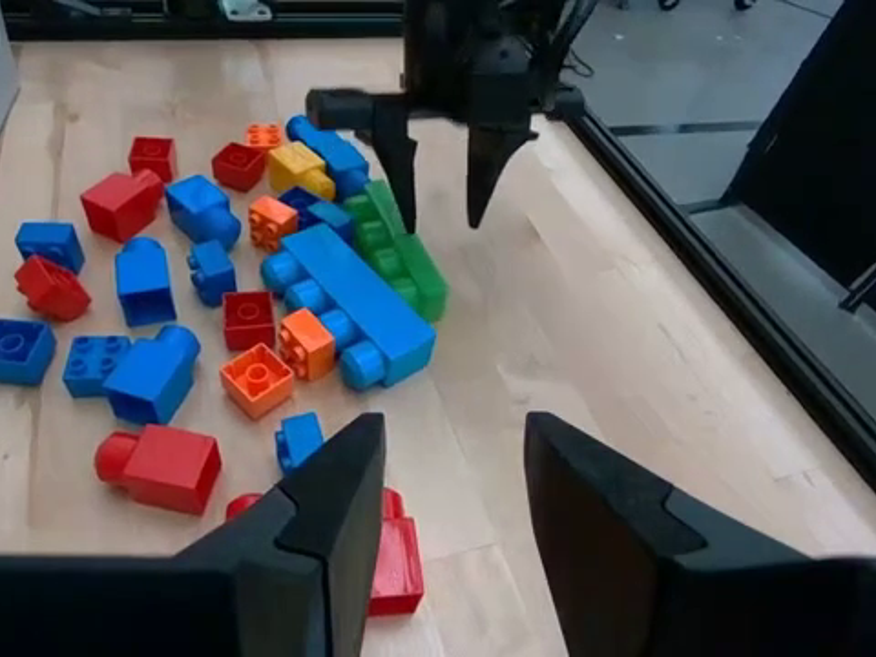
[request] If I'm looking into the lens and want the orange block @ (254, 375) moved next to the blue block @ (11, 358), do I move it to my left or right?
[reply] Right
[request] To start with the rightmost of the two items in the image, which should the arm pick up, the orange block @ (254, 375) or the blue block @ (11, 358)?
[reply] The orange block
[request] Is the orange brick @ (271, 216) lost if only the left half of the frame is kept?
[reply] No
